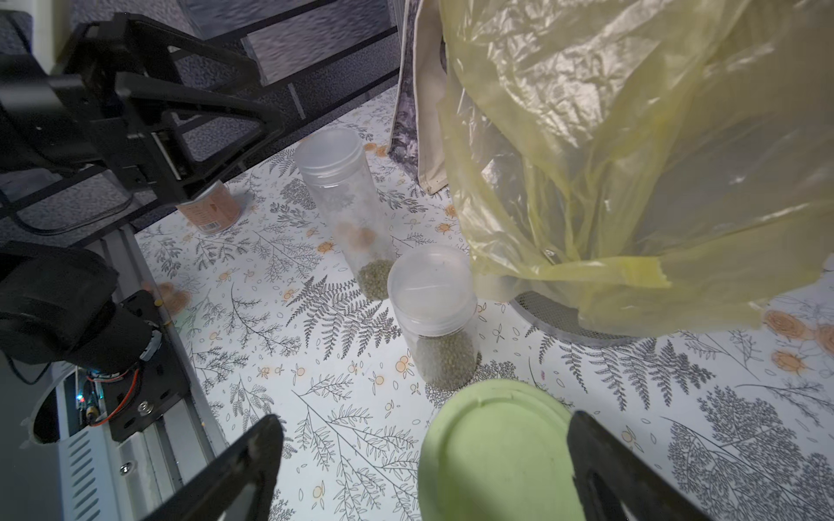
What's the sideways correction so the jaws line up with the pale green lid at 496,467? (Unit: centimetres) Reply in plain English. Compared with the fingertips, the pale green lid at 496,467 sits off to the side by 3 centimetres to the right.
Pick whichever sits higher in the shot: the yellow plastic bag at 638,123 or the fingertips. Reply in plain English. In the shot, the yellow plastic bag at 638,123 appears higher than the fingertips.
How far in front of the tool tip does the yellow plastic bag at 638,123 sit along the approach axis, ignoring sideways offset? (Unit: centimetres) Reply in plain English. The yellow plastic bag at 638,123 lies ahead of the gripper tips, along the gripper axis, by 5 centimetres.
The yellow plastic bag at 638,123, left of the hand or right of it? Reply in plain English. To line up with the yellow plastic bag at 638,123, the gripper must shift right.
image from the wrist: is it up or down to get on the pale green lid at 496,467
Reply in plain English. In image space, the end effector points at the pale green lid at 496,467 after moving down.
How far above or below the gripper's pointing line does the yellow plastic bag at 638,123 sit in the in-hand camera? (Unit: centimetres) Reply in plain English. The gripper's vertical error to the yellow plastic bag at 638,123, expressed in its own frame, is 8 centimetres up.
